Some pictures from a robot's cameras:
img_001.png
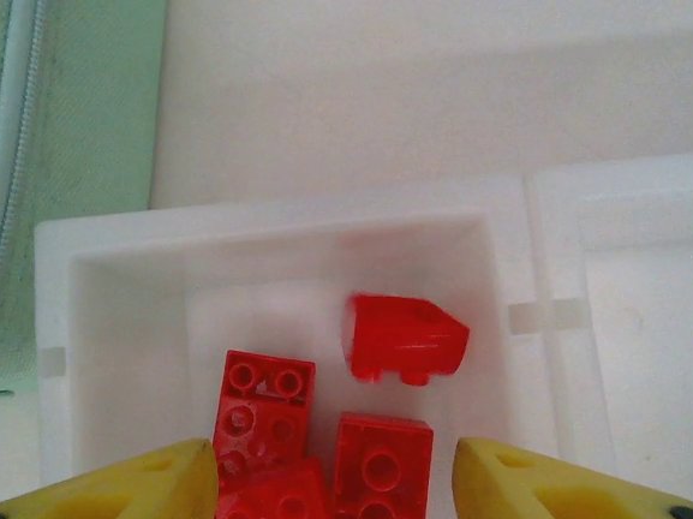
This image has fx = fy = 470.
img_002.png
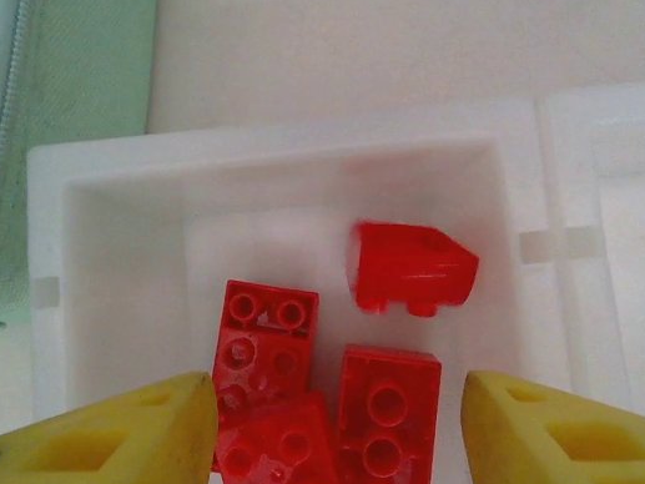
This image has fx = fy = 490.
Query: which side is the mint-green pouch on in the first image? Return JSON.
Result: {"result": "left"}
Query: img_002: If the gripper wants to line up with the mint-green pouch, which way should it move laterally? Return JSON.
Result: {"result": "left"}
